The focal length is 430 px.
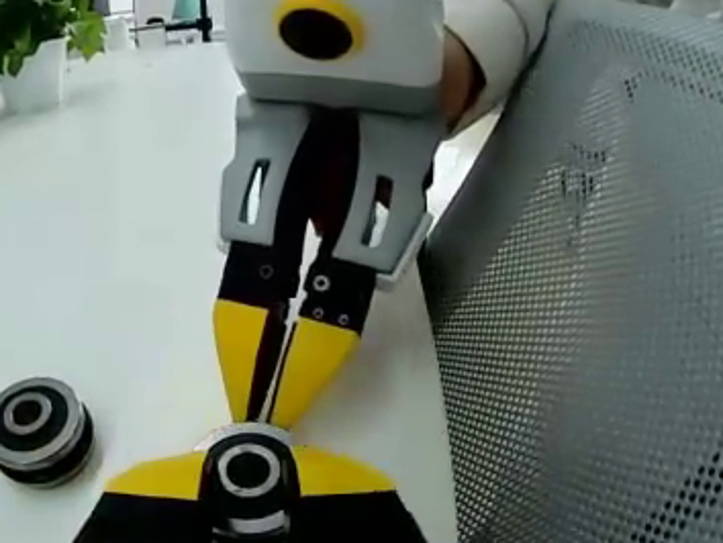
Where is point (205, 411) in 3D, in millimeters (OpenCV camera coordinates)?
(-59, 55, 154)

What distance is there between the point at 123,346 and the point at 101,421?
0.045m

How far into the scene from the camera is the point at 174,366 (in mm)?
170

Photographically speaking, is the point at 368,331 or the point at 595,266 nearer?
the point at 595,266

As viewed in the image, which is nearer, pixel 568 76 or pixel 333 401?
pixel 333 401

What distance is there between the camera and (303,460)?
4.01 inches

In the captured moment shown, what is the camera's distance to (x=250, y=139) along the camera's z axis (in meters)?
0.151

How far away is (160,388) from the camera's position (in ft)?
0.522

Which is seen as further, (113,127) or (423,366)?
(113,127)

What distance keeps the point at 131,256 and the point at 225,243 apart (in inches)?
4.54

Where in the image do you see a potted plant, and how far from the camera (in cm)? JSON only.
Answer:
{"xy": [7, 25], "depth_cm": 43.9}

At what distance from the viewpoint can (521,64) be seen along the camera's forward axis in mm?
232

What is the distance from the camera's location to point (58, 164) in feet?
1.147

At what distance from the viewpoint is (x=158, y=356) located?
0.173 meters

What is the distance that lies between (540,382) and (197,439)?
0.138m

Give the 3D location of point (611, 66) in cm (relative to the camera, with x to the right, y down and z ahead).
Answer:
(13.6, -10.1, 17.9)

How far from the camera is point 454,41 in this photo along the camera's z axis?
0.199m
